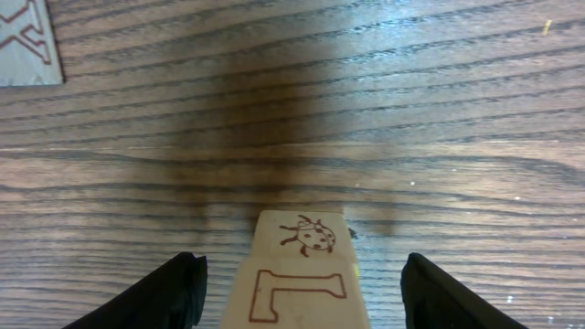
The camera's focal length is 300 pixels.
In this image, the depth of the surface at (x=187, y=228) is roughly 10.9cm.
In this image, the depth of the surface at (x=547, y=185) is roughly 10.1cm.
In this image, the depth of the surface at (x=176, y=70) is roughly 9.3cm.
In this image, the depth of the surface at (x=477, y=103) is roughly 9.4cm.
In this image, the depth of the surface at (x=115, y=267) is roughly 11.5cm.
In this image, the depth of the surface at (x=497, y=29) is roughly 8.8cm.
